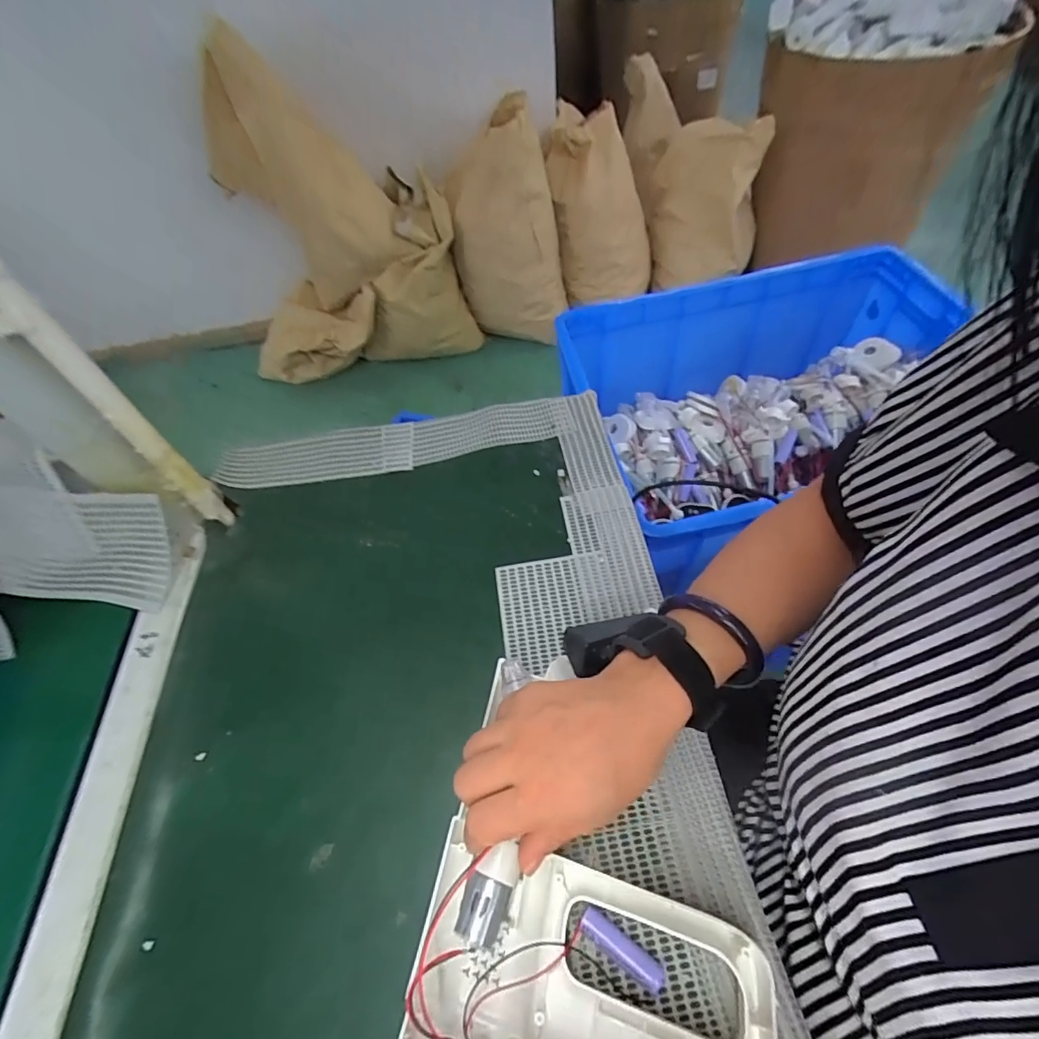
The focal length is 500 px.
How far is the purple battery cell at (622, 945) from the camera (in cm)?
28.4
